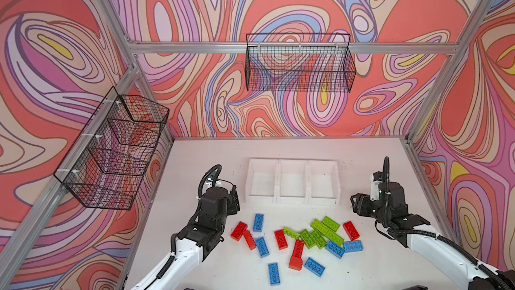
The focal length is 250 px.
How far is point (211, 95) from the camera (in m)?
1.107
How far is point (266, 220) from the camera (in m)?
0.958
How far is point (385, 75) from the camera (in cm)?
105.4
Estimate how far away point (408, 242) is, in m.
0.599
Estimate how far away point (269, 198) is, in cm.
97.6
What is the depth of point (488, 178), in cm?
81.0
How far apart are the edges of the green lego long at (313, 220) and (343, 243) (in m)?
0.131
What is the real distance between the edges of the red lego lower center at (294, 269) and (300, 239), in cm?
10.2
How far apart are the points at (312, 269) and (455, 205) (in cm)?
61.7
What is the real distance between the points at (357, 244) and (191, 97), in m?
0.904
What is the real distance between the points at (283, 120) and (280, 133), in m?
0.082
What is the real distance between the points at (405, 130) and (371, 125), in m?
0.187
